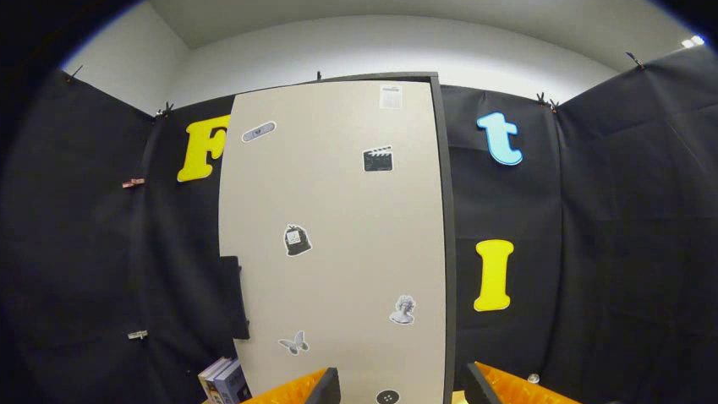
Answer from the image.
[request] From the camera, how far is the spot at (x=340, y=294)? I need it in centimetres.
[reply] 34.6 cm
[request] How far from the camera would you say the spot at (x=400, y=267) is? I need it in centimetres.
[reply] 35.5 cm
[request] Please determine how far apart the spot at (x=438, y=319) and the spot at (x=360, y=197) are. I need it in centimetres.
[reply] 22.3 cm
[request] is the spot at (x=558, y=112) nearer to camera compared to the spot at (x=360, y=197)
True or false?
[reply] false
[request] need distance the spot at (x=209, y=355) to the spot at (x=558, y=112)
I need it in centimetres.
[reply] 193.3 cm
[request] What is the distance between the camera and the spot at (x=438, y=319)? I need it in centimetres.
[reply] 34.2 cm
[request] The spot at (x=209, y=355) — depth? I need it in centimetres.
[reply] 80.1 cm
